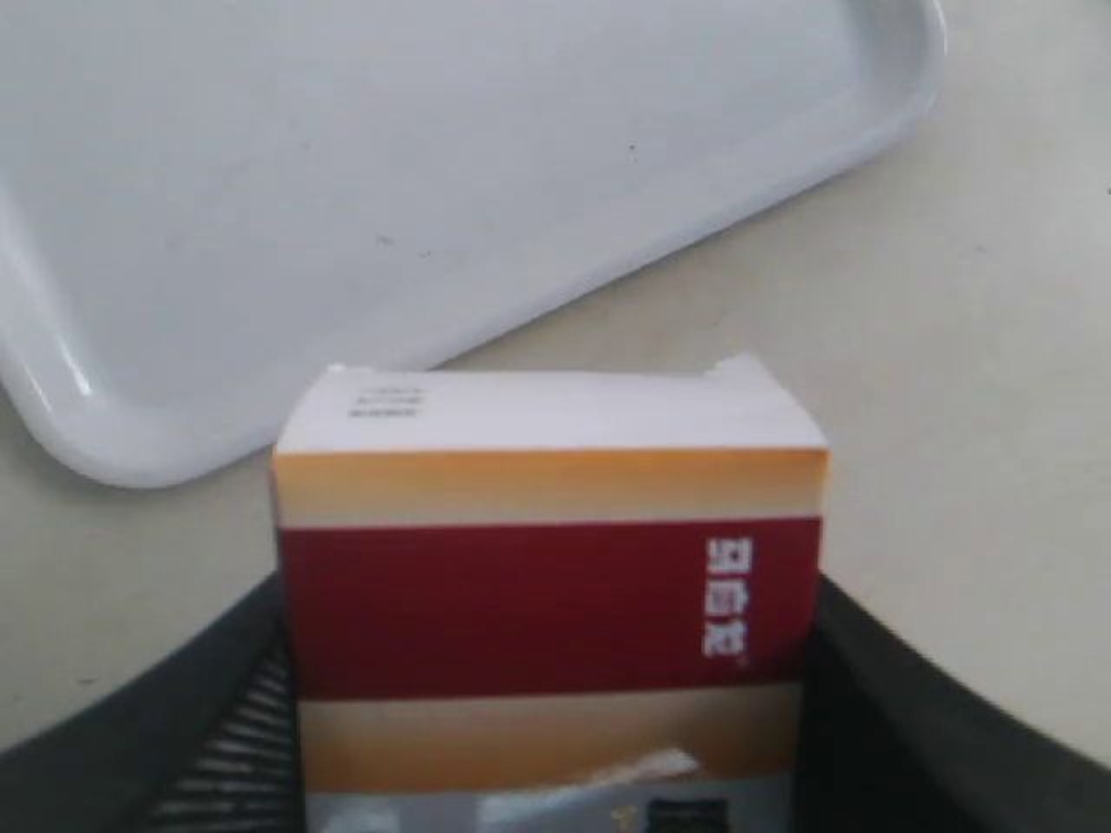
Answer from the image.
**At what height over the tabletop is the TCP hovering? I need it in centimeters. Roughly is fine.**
12

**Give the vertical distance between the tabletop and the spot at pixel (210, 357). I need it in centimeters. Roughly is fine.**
0

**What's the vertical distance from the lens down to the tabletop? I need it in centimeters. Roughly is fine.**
23

